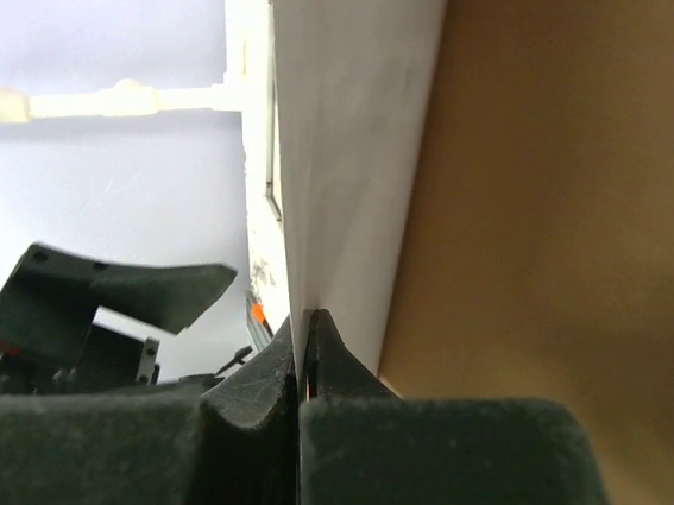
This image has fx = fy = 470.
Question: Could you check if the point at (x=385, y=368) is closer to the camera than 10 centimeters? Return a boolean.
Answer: false

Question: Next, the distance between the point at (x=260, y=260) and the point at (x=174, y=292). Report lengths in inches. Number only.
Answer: 15.5

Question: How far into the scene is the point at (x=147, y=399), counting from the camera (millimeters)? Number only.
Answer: 35

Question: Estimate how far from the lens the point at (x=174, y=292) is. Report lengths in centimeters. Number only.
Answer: 27.1

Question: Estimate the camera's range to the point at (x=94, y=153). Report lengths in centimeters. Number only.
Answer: 70.8

